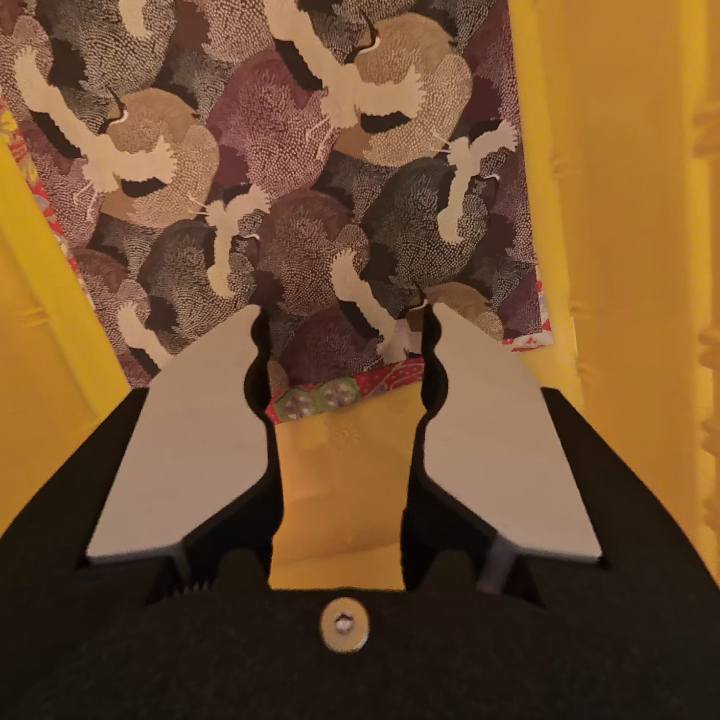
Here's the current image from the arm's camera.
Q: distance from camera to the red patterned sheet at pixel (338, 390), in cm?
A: 15.6 centimeters.
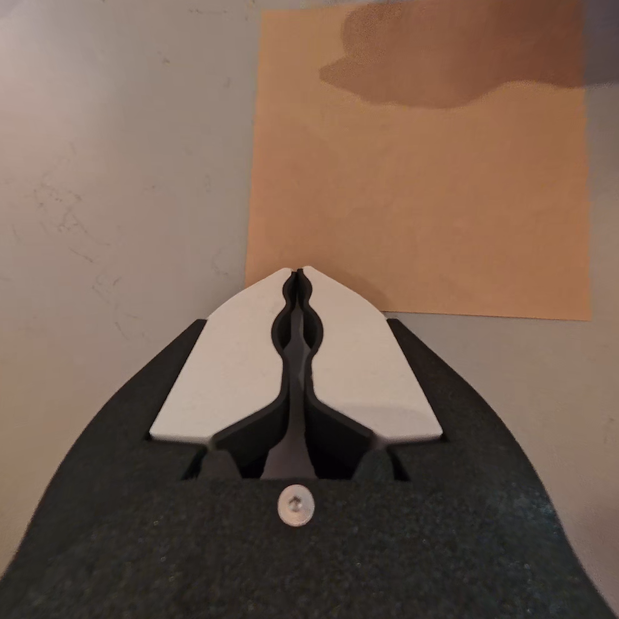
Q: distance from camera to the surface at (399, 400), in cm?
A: 7.2 centimeters.
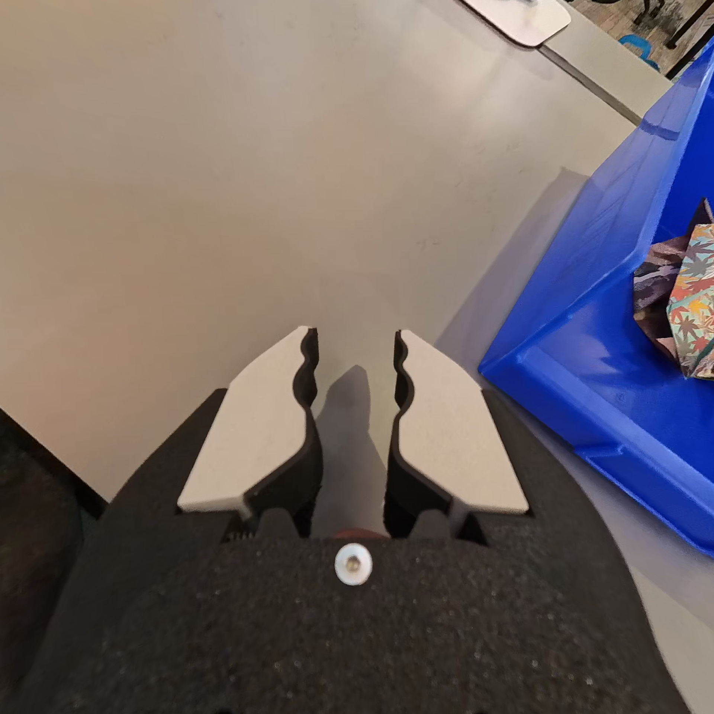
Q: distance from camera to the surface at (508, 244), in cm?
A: 23.2 centimeters.
